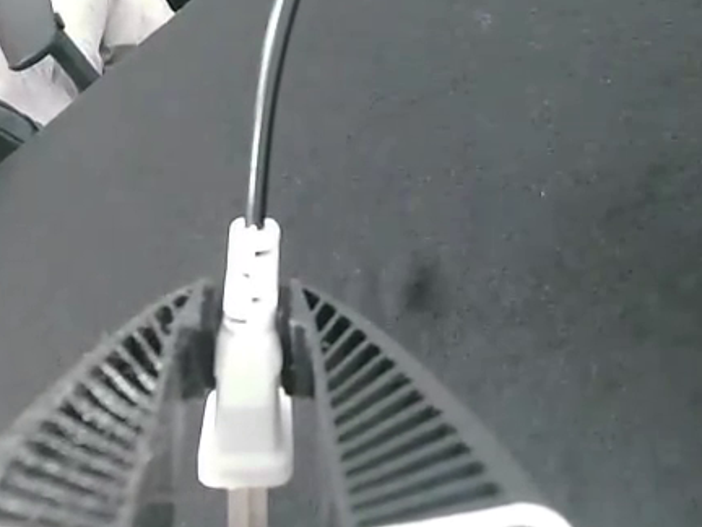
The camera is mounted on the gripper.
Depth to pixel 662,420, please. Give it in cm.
20.0 cm.
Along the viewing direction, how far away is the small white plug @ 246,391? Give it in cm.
12.4 cm.
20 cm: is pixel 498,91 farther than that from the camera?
Yes.
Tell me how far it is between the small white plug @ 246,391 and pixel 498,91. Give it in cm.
18.0 cm.
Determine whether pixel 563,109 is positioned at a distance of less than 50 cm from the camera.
Yes.
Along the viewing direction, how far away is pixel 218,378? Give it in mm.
125 mm.
